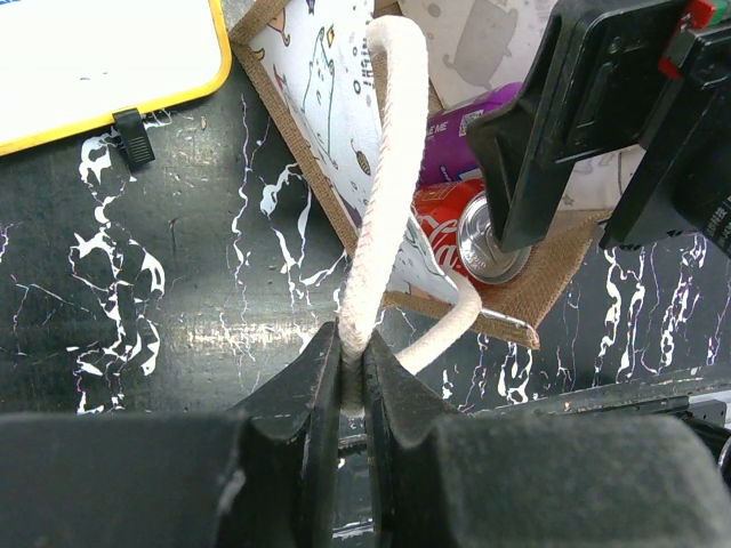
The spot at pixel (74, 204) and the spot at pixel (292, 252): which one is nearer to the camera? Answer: The spot at pixel (74, 204).
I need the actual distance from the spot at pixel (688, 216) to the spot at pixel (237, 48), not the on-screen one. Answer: About 25.4 cm, straight-line.
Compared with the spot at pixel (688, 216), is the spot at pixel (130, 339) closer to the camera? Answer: No
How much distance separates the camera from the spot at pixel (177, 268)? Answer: The camera is 28.7 cm from the spot at pixel (177, 268).
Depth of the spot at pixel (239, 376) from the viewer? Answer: 31.1 cm from the camera.
